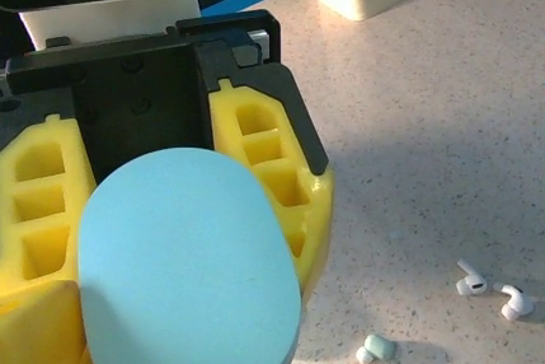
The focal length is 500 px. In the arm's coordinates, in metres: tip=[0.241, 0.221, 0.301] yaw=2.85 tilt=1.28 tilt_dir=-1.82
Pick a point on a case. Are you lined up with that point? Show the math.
Case: at (188, 289)
Spot straight below the gripper: below the picture
Offset right in the picture ≈ -0.027 m
Offset up in the picture ≈ 0.002 m
Picture right, in the arm's axes = (cos(yaw), sin(yaw)) = (cos(2.85), sin(2.85)) = (-0.958, 0.287)
Picture up, in the arm's axes = (-sin(yaw), cos(yaw)) = (-0.287, -0.958)
Move = offset right · picture right + offset up · picture up = -0.027 · (-0.958, 0.287) + 0.002 · (-0.287, -0.958) = (0.025, -0.010) m
New position = tip + move = (0.241, 0.221) + (0.025, -0.010) = (0.266, 0.211) m
Length of the move = √(0.025² + (-0.010)²) = 0.027 m
Lined up (within 0.02 m)? 0.027 ≥ 0.02, so no
